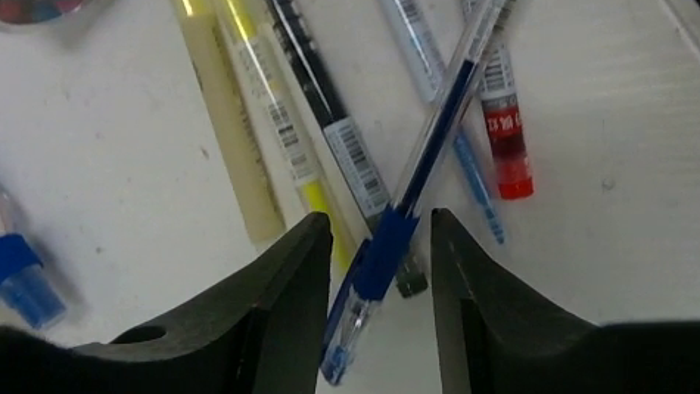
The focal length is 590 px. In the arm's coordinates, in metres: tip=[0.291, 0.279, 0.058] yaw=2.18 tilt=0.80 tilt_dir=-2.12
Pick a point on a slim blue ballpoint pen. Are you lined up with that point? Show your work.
Slim blue ballpoint pen: at (373, 269)
Going straight down, the gripper lands at: (406, 206)
Gap right in the picture: about -0.010 m
Gap up in the picture: about -0.019 m
Picture right, in the arm's axes = (cos(yaw), sin(yaw)) = (cos(2.18), sin(2.18)) = (-0.572, 0.820)
Picture up, in the arm's axes = (-sin(yaw), cos(yaw)) = (-0.820, -0.572)
Move = gap right * picture right + gap up * picture up = -0.010 * (-0.572, 0.820) + (-0.019) * (-0.820, -0.572) = (0.021, 0.003) m
Target = tip + move = (0.291, 0.279) + (0.021, 0.003) = (0.312, 0.282) m
Length of the move = sqrt(0.021^2 + 0.003^2) = 0.021 m
Lined up (within 0.02 m)? 0.021 >= 0.02, so no
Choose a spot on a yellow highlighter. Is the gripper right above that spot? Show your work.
Yellow highlighter: at (199, 24)
Going straight down, the gripper lands at: (406, 206)
Gap right in the picture: about -0.075 m
Gap up in the picture: about 0.053 m
Picture right, in the arm's axes = (cos(yaw), sin(yaw)) = (cos(2.18), sin(2.18)) = (-0.572, 0.820)
Picture up, in the arm's axes = (-sin(yaw), cos(yaw)) = (-0.820, -0.572)
Move = gap right * picture right + gap up * picture up = -0.075 * (-0.572, 0.820) + 0.053 * (-0.820, -0.572) = (-0.001, -0.092) m
Target = tip + move = (0.291, 0.279) + (-0.001, -0.092) = (0.290, 0.187) m
Length of the move = sqrt((-0.001)^2 + (-0.092)^2) = 0.092 m
Lined up (within 0.02 m)? 0.092 >= 0.02, so no
